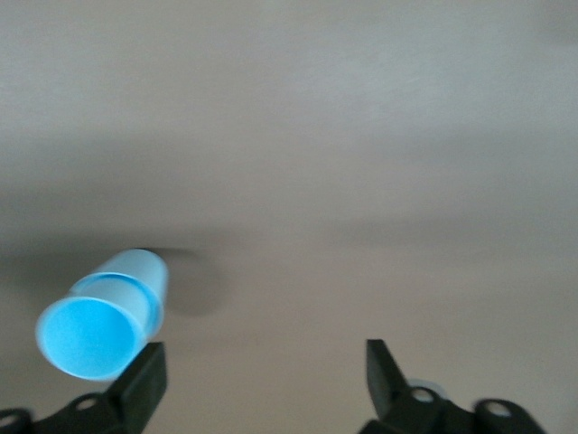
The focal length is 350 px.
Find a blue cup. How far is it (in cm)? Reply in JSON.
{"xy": [91, 334], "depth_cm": 27.6}
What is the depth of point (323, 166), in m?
0.370
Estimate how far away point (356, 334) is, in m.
0.437
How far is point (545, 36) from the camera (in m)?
0.355
